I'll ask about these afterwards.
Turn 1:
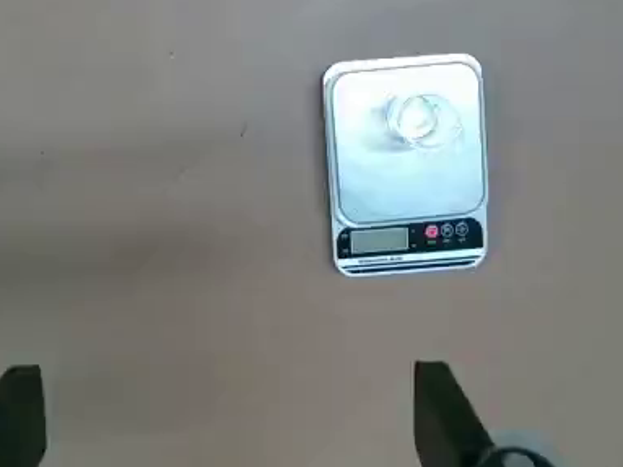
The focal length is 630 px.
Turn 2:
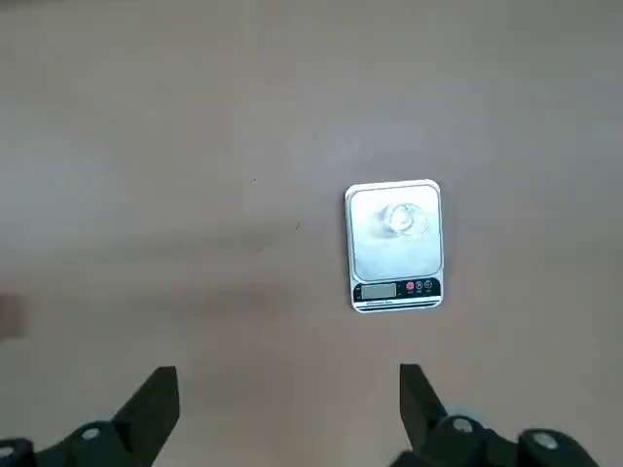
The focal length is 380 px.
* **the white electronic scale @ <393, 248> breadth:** 14.7 cm.
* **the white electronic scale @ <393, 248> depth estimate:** 57.8 cm.
